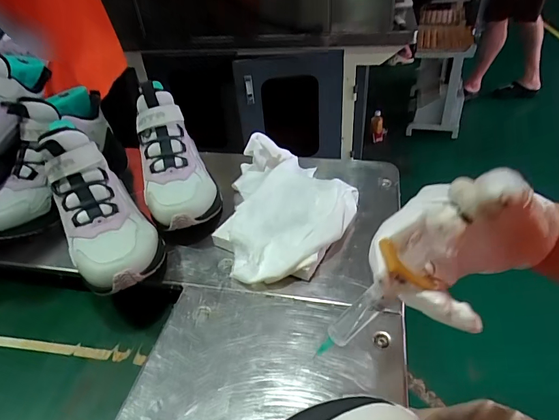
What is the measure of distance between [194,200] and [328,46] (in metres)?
1.186

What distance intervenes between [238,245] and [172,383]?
0.165 m

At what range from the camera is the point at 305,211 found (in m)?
0.493

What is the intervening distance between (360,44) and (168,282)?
1.374 metres

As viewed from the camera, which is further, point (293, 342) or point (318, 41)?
point (318, 41)

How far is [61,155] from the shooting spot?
41.4 centimetres

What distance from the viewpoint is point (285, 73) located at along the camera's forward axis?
158.3cm

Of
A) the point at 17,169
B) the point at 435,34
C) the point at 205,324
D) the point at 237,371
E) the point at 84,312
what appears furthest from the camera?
the point at 435,34

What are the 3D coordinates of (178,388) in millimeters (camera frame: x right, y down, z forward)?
(-88, 157, 339)

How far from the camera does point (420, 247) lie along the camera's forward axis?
249 millimetres

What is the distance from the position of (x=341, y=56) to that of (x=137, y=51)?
831 mm

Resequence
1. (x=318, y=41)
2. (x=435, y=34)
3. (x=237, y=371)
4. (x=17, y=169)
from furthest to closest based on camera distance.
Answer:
(x=435, y=34) → (x=318, y=41) → (x=17, y=169) → (x=237, y=371)

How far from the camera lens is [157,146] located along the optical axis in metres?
0.500

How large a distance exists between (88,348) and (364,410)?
1.032ft

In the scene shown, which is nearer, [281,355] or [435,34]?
[281,355]

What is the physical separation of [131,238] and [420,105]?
205.0cm

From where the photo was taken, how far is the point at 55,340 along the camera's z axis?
42.8 centimetres

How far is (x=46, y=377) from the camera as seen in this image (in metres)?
0.396

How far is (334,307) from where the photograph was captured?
1.305 feet

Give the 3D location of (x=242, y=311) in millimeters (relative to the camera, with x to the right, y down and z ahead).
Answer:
(-38, 105, 399)

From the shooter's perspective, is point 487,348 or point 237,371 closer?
point 237,371

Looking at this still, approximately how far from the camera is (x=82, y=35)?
33.90 inches

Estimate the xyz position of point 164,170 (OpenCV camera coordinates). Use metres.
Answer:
(-0.148, -0.051, 0.498)
